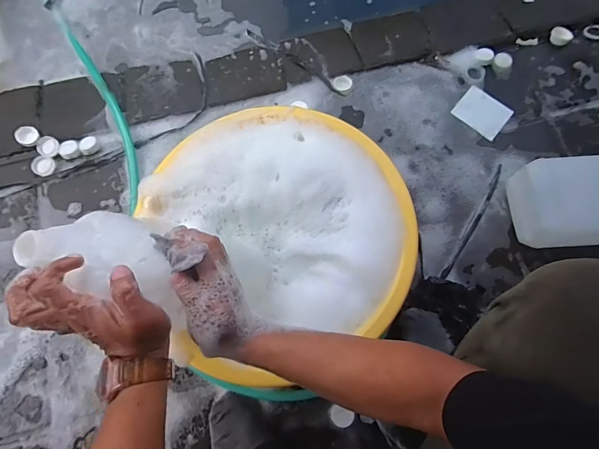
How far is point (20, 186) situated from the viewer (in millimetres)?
869

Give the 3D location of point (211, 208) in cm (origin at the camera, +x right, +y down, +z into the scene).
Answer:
(-16.0, -3.1, 67.2)

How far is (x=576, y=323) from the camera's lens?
0.344 metres

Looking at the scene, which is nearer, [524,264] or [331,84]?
[524,264]

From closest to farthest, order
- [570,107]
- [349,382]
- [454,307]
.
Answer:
[349,382]
[454,307]
[570,107]

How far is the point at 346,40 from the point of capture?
3.120 feet

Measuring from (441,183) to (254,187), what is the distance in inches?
17.55

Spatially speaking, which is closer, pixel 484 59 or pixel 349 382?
pixel 349 382

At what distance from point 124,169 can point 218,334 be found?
628mm

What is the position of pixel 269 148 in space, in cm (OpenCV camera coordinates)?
(-5.4, -13.9, 66.3)

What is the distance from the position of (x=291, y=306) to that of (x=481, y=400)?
0.361 m

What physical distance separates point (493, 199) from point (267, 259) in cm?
54.9

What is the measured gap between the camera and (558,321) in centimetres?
34.9

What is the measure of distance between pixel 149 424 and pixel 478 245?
708mm

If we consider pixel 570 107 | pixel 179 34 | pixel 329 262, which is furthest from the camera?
pixel 179 34

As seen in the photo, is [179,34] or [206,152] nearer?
[206,152]

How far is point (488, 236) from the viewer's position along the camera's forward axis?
0.781m

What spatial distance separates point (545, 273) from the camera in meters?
0.365

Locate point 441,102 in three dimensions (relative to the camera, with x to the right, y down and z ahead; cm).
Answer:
(35.6, -30.4, 86.3)

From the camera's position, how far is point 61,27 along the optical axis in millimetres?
1010

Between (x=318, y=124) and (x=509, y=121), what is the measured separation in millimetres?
515

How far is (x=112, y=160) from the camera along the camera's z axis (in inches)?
34.33

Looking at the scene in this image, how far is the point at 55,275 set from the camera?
13.22 inches
